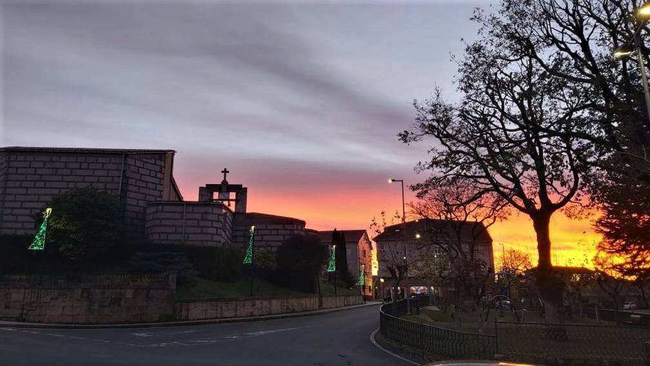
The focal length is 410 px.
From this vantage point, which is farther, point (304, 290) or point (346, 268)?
point (346, 268)

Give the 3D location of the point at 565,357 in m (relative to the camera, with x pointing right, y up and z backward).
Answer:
(6.22, -4.51, -10.52)

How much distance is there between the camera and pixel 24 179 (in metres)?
40.0

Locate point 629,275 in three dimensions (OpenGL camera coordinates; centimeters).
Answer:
(2305, -699, -3077)

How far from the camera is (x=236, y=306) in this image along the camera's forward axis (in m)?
30.0

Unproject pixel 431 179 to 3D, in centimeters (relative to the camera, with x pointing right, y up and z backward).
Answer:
(604, 18, -2297)

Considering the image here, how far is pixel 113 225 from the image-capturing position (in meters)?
34.0

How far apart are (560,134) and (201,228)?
31902 mm

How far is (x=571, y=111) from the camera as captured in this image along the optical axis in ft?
57.4

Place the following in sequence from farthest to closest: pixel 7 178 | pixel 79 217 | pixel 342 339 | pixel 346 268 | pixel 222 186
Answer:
pixel 346 268, pixel 222 186, pixel 7 178, pixel 79 217, pixel 342 339

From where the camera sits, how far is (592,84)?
16.7 meters

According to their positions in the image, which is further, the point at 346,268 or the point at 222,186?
the point at 346,268

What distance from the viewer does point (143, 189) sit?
42531 millimetres

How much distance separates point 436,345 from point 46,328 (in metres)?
22.2

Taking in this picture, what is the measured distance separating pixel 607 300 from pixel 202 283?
57.3 metres

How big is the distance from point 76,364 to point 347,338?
38.4ft

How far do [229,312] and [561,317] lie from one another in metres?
21.1

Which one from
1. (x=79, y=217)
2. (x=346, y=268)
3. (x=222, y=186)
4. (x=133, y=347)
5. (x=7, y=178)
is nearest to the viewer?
(x=133, y=347)

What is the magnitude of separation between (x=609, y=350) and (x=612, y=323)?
23.6 metres

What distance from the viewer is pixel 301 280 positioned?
43.2 metres

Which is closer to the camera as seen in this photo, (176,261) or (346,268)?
(176,261)

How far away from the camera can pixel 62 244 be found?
31.8 metres

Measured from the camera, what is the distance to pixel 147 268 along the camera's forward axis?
32094 mm
